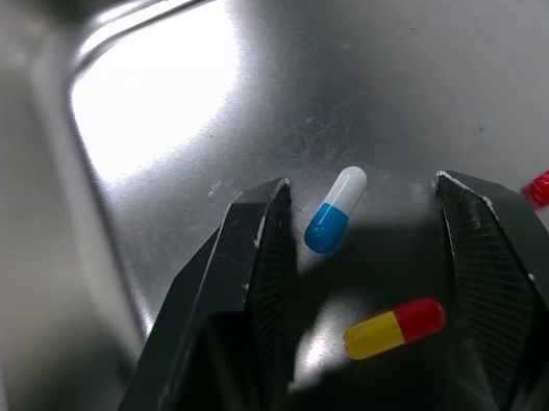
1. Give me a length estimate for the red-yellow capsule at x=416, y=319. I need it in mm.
about 23mm
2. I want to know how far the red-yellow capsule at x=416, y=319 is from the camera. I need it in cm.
about 8.9cm
